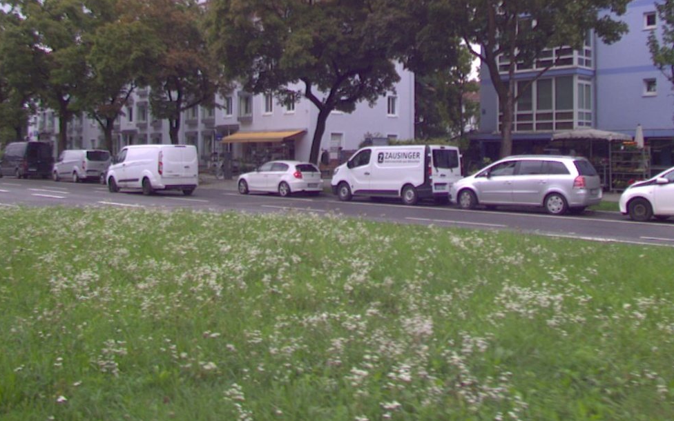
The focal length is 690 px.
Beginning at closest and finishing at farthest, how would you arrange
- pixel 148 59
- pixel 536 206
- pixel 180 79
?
pixel 536 206 < pixel 148 59 < pixel 180 79

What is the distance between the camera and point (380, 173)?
905 inches

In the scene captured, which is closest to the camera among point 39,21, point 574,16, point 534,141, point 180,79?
point 574,16

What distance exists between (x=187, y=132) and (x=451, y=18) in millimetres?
35581

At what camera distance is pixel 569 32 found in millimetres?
22113

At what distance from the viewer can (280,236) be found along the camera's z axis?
10.3 meters

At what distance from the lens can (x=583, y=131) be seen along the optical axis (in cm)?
2690

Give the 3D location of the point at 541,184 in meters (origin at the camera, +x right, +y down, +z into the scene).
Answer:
(5.62, -0.70, 18.73)

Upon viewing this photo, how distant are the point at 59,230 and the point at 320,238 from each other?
4014 mm

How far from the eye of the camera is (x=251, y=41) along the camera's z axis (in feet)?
88.3

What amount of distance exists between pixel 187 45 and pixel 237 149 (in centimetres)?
1458

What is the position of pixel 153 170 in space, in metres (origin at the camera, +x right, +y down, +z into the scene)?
(-6.93, -1.53, 26.46)

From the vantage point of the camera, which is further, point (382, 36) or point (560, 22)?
point (382, 36)

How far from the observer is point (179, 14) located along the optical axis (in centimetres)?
3603

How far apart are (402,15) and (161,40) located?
16716 millimetres

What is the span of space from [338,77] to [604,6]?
38.1 ft

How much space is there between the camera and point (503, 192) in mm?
19388

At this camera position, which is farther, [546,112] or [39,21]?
[39,21]

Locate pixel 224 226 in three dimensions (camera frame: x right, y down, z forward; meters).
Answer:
(-1.76, 0.23, 10.94)

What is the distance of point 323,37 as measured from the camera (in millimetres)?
25900

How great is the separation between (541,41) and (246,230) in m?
18.2

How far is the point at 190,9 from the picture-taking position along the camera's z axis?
38428 millimetres

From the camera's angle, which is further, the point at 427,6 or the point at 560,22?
the point at 427,6
